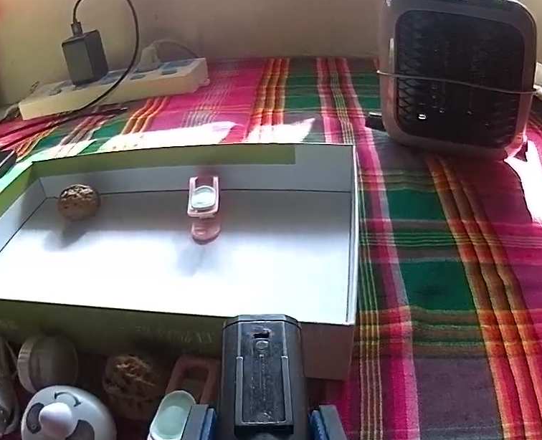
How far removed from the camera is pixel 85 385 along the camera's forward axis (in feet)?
0.588

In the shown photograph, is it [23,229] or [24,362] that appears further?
[23,229]

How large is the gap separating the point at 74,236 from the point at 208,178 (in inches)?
3.88

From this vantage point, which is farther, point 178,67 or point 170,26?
point 170,26

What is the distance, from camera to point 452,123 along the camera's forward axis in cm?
30.7

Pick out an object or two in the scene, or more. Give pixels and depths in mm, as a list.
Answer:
- flashlight (262, 400): 106 mm

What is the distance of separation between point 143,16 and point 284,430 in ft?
2.033

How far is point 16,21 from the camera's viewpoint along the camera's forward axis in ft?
1.863

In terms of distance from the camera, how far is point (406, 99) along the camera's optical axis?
1.027ft

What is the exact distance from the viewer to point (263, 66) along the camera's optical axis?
56.8cm

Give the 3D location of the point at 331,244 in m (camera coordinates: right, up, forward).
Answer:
(0.034, -0.013, 0.245)

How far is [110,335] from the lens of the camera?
17.5cm

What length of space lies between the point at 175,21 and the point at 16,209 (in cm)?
40.3

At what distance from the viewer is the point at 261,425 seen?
10.0cm

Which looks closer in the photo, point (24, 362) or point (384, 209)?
point (24, 362)

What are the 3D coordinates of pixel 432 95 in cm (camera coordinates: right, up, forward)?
(11.7, 9.5, 30.2)

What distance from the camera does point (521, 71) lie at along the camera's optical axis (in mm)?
267

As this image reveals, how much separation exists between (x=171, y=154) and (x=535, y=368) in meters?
0.250
